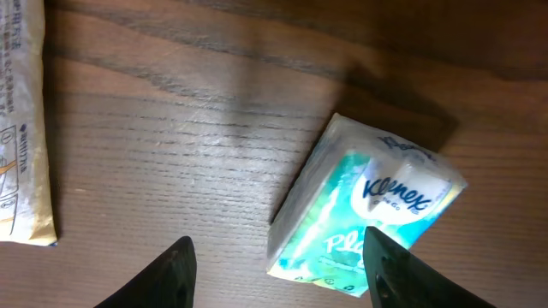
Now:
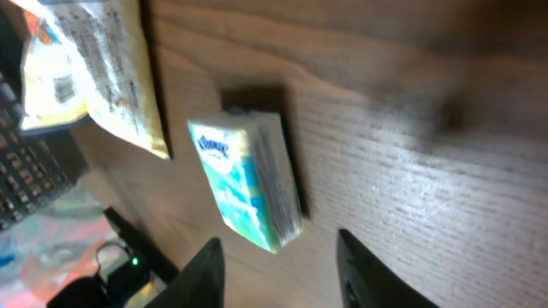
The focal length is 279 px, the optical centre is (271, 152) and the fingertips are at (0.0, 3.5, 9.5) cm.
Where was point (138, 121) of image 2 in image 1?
[21, 195]
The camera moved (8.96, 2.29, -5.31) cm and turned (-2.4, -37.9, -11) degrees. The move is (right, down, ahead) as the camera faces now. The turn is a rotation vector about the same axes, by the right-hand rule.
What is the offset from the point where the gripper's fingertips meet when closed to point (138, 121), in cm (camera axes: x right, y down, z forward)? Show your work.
Match in image 1: (21, 195)
Lens distortion: small
Without the rotation = (21, 195) rotated by (2.4, 37.9, 11) degrees = (250, 153)
Parallax in x = 250 − 138 = 112 px
Pixels from centre = 250 − 271 = -21 px
Depth = (focal length × move right − pixels from centre × move ahead) / parallax = (279 × 8.96 − (-21) × (-5.31)) / 112 = (2499.84 − 111.51) / 112 = 2388.33 / 112 = 21.3 cm
Right of the camera = (x − centre x) × depth / focal length = (138 − 271) × 21.3 / 279 = -10.2 cm
Down from the camera = (y − centre y) × depth / focal length = (121 − 152) × 21.3 / 279 = -2.4 cm
Offset = (right, down, depth) − fingertips = (-10.2, -2.4, 21.3) − (0.0, 3.5, 9.5) = (-10.2, -5.9, 11.8) cm
Between the fingers? no
